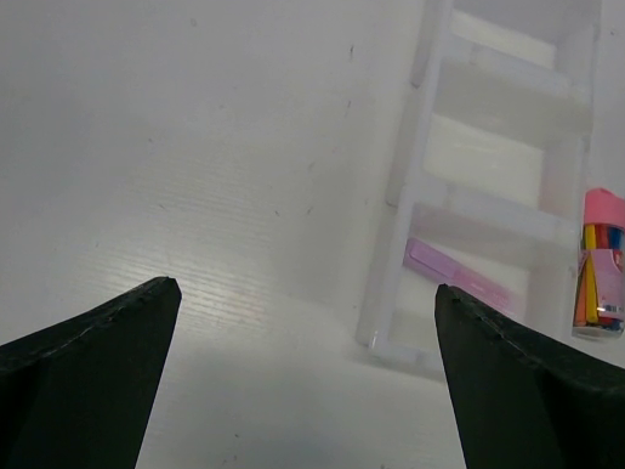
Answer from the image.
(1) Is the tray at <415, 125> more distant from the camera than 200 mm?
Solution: yes
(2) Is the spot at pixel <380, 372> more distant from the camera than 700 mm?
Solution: no
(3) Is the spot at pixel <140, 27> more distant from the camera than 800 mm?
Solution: no
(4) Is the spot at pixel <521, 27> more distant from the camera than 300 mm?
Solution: yes
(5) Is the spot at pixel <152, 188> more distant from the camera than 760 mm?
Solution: no
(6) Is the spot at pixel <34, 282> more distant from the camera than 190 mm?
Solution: yes
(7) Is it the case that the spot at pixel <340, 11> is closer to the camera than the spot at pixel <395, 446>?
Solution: no
